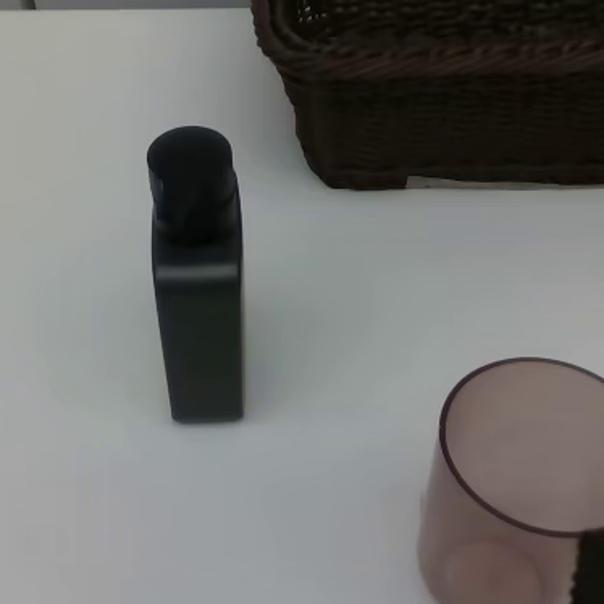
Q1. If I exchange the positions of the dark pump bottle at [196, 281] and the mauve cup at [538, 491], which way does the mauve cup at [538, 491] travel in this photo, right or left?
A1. left

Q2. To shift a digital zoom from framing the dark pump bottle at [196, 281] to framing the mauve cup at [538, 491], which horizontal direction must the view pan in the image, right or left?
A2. right

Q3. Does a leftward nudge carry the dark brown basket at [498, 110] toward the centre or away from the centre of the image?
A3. toward the centre

